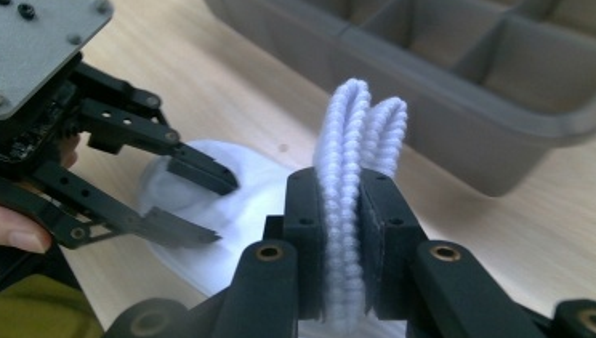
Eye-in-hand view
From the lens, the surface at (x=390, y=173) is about 131 millimeters away.
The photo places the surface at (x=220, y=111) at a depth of 261 millimeters.
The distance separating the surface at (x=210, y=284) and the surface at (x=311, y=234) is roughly 140 millimeters.
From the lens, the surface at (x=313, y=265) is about 76 millimeters away.
